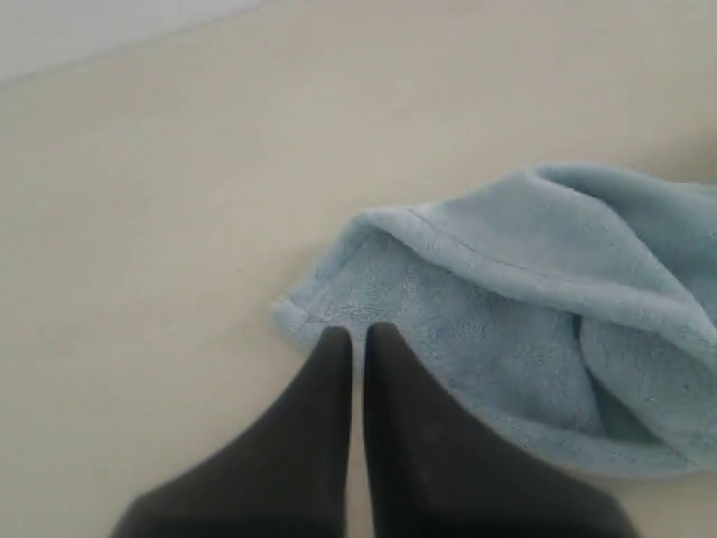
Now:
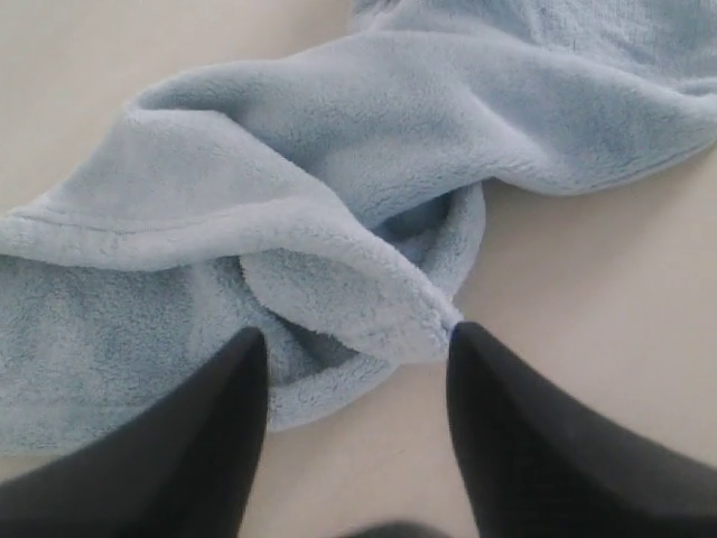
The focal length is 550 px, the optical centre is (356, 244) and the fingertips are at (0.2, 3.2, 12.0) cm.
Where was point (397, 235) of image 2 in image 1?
out of view
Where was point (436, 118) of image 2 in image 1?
out of view
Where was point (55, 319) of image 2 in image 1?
[403, 294]
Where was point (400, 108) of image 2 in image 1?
out of view
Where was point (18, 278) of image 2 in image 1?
[387, 252]
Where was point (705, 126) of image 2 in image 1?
out of view
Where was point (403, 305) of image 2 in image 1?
out of view
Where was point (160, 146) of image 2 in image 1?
[550, 211]
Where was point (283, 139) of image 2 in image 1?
[660, 246]
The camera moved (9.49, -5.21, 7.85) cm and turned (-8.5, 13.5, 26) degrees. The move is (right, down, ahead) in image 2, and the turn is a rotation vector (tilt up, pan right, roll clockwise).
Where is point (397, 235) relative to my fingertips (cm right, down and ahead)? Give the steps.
In image 1: out of view, so can't triangulate
Estimated depth ≈ 24.0 cm
Right of the camera = (x - centre x) · depth / focal length = (397 - 356) · 24.0 / 550 = 1.8 cm
Down from the camera = (y - centre y) · depth / focal length = (235 - 244) · 24.0 / 550 = -0.4 cm
Offset = (right, down, depth) - fingertips = (1.8, -0.4, 24.0) - (0.2, 3.2, 12.0) = (1.6, -3.6, 12.0) cm
Between the fingers? no
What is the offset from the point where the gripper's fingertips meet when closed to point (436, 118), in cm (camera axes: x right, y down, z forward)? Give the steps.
In image 1: out of view, so can't triangulate
Estimated depth ≈ 21.8 cm
Right of the camera = (x - centre x) · depth / focal length = (436 - 356) · 21.8 / 550 = 3.2 cm
Down from the camera = (y - centre y) · depth / focal length = (118 - 244) · 21.8 / 550 = -5.0 cm
Offset = (right, down, depth) - fingertips = (3.2, -5.0, 21.8) - (0.2, 3.2, 12.0) = (3.0, -8.2, 9.8) cm
Between the fingers? no
